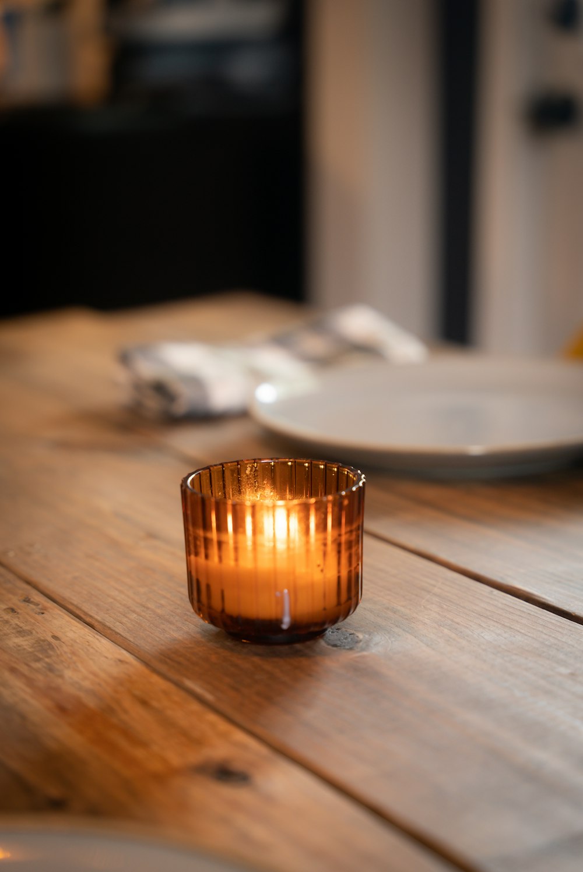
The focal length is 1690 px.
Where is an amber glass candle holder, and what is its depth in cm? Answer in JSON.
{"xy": [274, 547], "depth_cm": 70.9}
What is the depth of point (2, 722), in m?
0.675
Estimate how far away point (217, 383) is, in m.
1.124
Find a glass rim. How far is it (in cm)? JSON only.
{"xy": [275, 461], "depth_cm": 76.9}
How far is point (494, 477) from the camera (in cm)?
97.5
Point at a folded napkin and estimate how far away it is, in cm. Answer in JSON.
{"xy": [256, 363], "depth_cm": 122.7}
